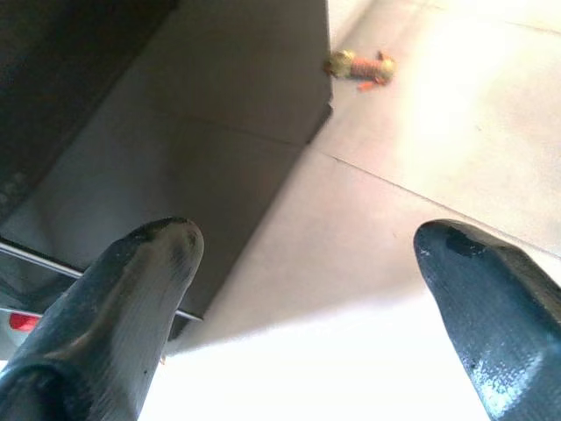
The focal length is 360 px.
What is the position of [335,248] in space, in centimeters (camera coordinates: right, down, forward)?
(11.7, 9.2, 77.0)

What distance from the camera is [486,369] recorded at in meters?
0.070

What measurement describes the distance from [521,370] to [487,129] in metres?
0.891

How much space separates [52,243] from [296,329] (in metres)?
0.502

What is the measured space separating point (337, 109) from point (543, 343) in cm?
90.9

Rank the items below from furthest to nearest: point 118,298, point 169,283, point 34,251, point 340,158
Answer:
point 340,158 → point 34,251 → point 169,283 → point 118,298

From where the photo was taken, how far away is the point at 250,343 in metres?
0.720

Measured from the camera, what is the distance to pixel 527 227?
2.282ft

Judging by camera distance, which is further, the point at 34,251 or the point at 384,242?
the point at 384,242

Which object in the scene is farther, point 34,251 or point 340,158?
point 340,158

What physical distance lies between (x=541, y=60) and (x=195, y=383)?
1078mm

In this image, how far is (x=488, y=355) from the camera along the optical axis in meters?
0.070

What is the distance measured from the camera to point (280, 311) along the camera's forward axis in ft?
2.412

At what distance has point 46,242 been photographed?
0.319 m

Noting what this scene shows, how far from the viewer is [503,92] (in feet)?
2.754

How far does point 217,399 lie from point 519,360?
73.3cm

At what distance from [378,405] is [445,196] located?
438 mm

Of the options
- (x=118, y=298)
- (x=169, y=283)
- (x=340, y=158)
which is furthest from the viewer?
(x=340, y=158)

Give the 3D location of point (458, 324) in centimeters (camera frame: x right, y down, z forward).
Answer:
(4.1, 2.7, 8.1)

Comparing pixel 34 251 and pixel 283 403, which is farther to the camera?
pixel 283 403

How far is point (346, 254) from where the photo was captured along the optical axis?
0.757 m

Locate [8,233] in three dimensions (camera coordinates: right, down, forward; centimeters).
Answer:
(-22.3, 2.3, 28.9)

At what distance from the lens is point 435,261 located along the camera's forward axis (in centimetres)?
9.0
